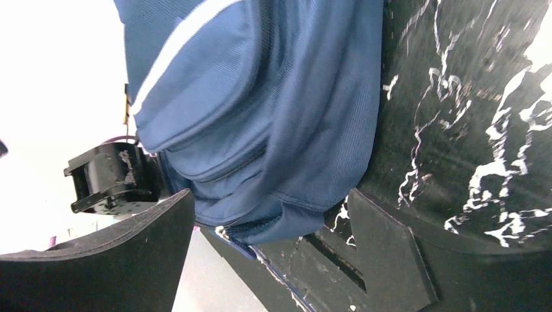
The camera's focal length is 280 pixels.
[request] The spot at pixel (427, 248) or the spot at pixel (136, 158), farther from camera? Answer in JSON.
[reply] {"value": "spot at pixel (136, 158)"}
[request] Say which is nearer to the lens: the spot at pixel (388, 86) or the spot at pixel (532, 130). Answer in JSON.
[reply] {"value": "spot at pixel (532, 130)"}
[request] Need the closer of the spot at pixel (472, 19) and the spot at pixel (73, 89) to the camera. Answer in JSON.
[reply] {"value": "spot at pixel (472, 19)"}
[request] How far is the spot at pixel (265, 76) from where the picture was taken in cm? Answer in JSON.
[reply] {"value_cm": 15.9}
